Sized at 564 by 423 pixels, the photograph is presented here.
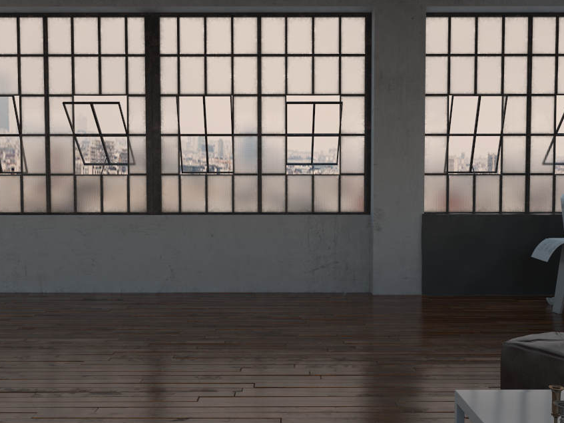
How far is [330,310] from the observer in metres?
5.69

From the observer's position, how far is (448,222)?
6513 millimetres

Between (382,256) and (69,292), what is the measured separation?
3.58 meters

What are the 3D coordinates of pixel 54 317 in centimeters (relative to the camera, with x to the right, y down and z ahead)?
(-207, 97, 538)

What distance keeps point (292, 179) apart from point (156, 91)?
1.84 meters

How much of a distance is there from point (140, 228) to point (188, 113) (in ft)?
4.65

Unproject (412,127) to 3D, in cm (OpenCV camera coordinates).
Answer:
(144, -92, 650)

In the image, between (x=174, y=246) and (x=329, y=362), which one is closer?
(x=329, y=362)

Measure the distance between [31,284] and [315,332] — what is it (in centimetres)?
372

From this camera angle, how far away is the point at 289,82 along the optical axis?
6759 mm

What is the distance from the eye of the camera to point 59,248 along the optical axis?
6761 millimetres

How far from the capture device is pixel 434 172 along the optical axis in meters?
6.77

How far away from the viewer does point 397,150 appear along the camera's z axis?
651 cm

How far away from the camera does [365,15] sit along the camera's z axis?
6.70 metres

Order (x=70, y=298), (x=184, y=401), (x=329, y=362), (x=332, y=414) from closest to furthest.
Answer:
(x=332, y=414) → (x=184, y=401) → (x=329, y=362) → (x=70, y=298)

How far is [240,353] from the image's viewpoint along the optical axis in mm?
4137

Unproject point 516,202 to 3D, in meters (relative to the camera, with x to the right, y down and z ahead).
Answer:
(2.70, -0.10, 6.77)

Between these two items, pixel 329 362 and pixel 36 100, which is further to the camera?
pixel 36 100

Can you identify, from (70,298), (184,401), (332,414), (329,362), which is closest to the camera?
(332,414)

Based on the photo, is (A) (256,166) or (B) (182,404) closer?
(B) (182,404)

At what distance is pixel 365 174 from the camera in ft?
22.2

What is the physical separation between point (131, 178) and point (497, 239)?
4.18 m

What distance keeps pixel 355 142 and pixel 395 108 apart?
590mm
